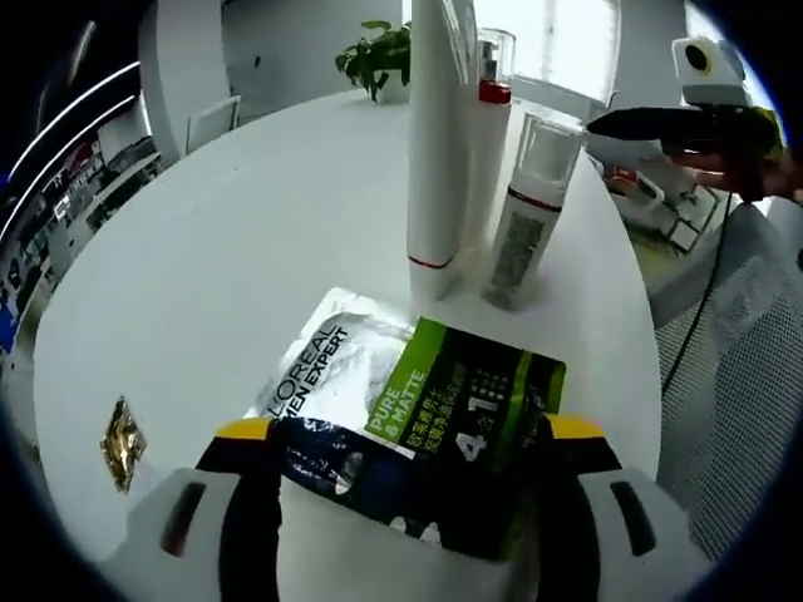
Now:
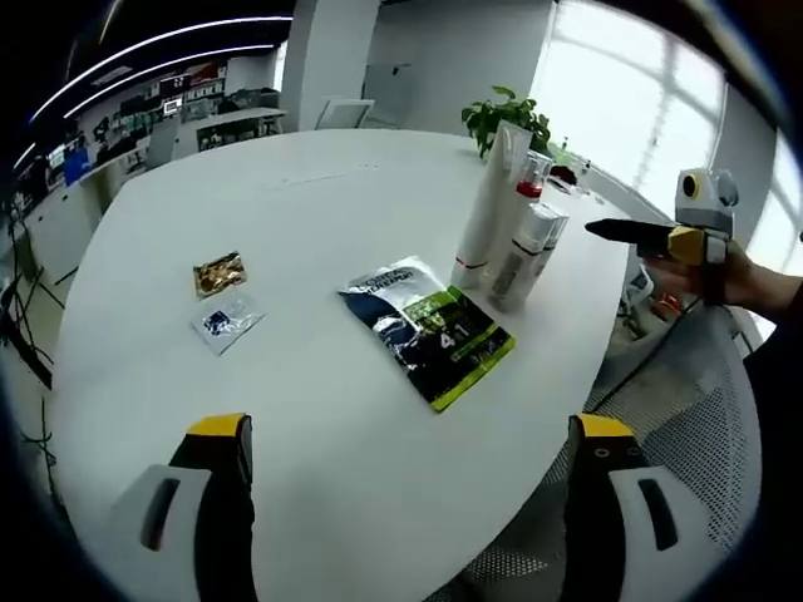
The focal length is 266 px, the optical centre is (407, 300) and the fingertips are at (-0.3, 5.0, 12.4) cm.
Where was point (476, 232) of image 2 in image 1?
[434, 206]
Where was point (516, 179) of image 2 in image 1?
[475, 79]
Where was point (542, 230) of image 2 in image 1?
[562, 156]
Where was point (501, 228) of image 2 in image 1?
[471, 176]
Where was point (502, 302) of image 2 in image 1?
[513, 298]
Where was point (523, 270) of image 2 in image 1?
[543, 237]
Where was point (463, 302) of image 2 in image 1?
[456, 343]
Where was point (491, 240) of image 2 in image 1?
[462, 203]
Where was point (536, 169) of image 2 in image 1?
[492, 53]
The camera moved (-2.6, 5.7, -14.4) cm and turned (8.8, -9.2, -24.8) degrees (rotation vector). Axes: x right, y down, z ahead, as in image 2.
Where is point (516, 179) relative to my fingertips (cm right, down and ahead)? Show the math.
In image 1: (475, 79)
Lens distortion: too large to triangulate
Depth ~ 23.0 cm
Right of the camera ~ 10.9 cm
Down from the camera ~ -12.0 cm
Offset = (right, down, depth) - fingertips = (10.9, -12.0, 23.0) - (-0.3, 5.0, 12.4) = (11.2, -17.0, 10.6) cm
Between the fingers? no
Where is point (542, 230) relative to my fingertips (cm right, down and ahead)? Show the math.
In image 1: (562, 156)
Lens distortion: too large to triangulate
Depth ~ 21.9 cm
Right of the camera ~ 12.6 cm
Down from the camera ~ -6.5 cm
Offset = (right, down, depth) - fingertips = (12.6, -6.5, 21.9) - (-0.3, 5.0, 12.4) = (12.9, -11.5, 9.5) cm
Between the fingers? no
